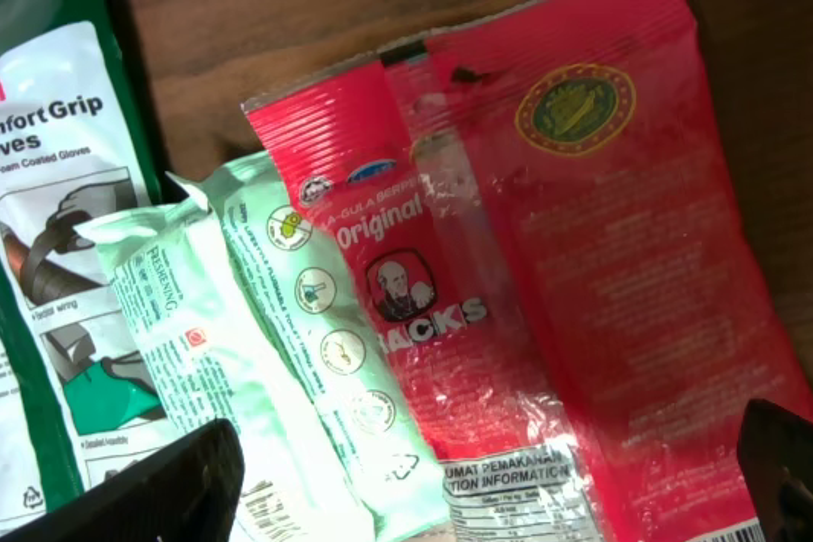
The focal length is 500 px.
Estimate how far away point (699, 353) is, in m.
0.12
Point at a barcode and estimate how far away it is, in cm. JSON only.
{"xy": [276, 525], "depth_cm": 14.9}
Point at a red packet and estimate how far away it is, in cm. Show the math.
Location: (498, 154)
Opposite edges: (389, 357), (743, 243)
Apparent size = √((743 − 389)² + (357 − 243)²) = 372 px
Actual size ≈ 9.1 cm
Distance from the camera = focal length × actual size / apparent size = 500 × 9.1 / 372 = 12.2 cm
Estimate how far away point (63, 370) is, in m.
0.17
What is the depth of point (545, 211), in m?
0.12
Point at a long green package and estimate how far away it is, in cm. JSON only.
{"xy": [223, 376], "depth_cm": 14.5}
